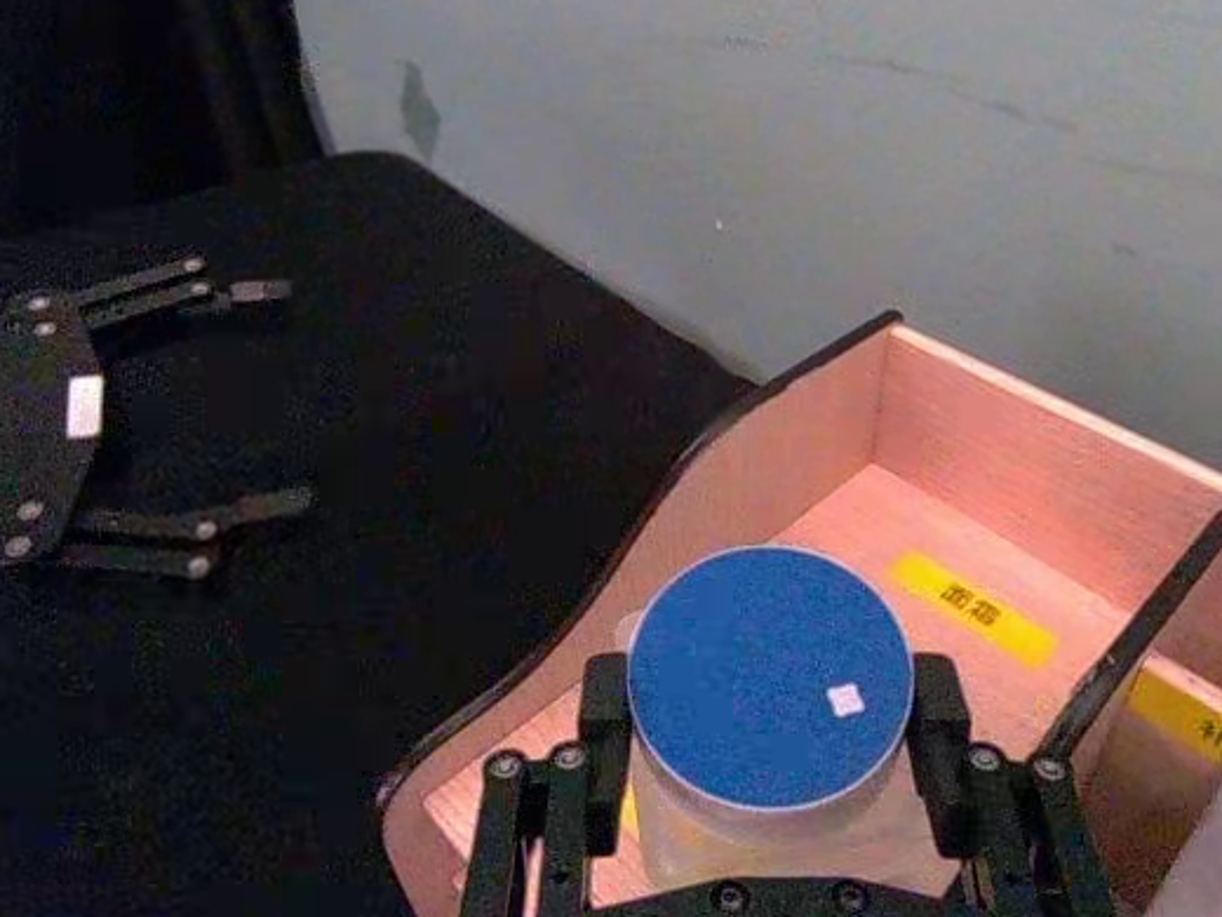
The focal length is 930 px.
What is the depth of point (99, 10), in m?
0.70
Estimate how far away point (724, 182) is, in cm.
45.0
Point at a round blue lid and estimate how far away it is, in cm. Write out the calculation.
Location: (771, 678)
Opposite edges: (628, 677), (912, 677)
Span in the image = 912 − 628 = 284 px
Actual span ≈ 4.5 cm
Depth = focal length × actual span / span in the image = 930 × 4.5 / 284 = 14.7 cm
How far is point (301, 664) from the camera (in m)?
0.35
